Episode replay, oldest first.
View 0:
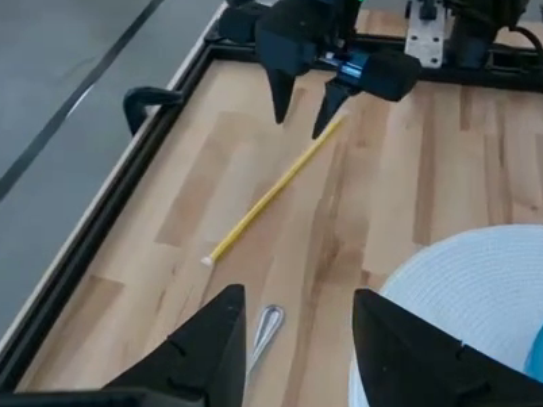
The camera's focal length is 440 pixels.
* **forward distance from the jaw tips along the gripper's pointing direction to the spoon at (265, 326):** 249mm
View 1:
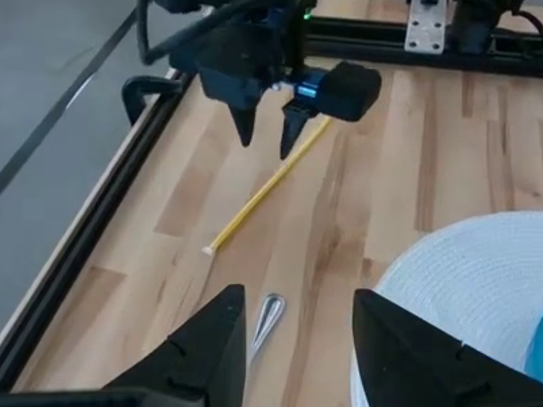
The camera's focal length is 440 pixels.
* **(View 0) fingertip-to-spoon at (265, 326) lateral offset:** left: 10mm
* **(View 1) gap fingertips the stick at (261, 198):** 375mm
